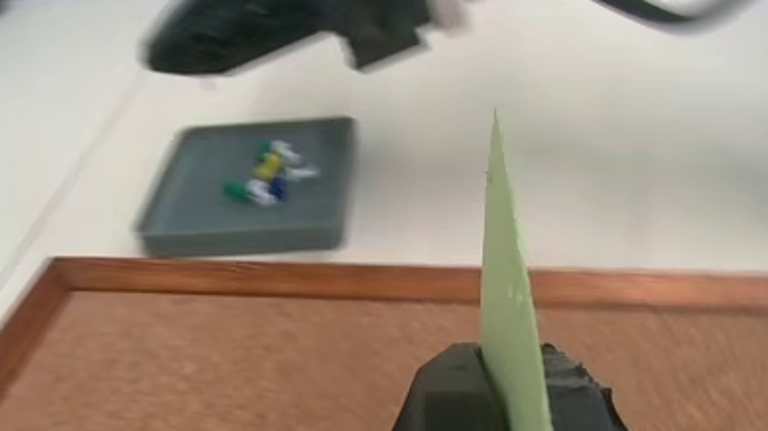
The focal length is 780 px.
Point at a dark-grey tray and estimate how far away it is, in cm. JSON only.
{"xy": [192, 229], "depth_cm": 32.0}
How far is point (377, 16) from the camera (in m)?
0.26
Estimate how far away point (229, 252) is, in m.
0.32
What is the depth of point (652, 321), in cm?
25.9
